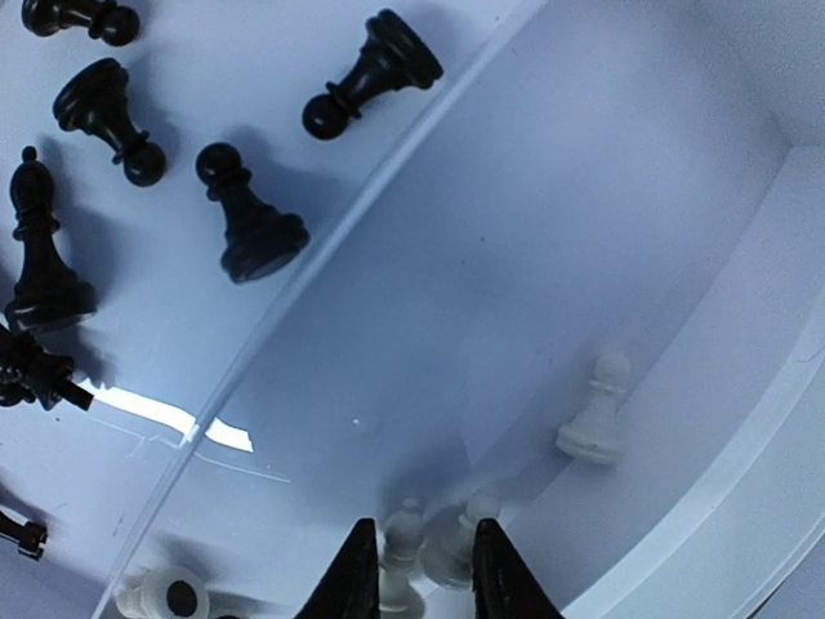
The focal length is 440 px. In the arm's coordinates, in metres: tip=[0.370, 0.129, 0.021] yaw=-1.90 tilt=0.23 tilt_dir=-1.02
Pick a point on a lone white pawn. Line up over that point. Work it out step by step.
Lone white pawn: at (596, 415)
Going straight down, the gripper lands at: (425, 538)
Gap right in the picture ~ 0.039 m
Gap up in the picture ~ 0.028 m
Picture right, in the arm's axes = (cos(yaw), sin(yaw)) = (cos(-1.90), sin(-1.90)) = (-0.323, -0.946)
Picture up, in the arm's axes = (-sin(yaw), cos(yaw)) = (0.946, -0.323)
Move = gap right * picture right + gap up * picture up = 0.039 * (-0.323, -0.946) + 0.028 * (0.946, -0.323) = (0.014, -0.046) m
New position = tip + move = (0.370, 0.129) + (0.014, -0.046) = (0.384, 0.083) m
Distance to move = sqrt(0.014**2 + (-0.046)**2) = 0.048 m
Lined up before moving (within 0.02 m)? 0.048 >= 0.02, so no
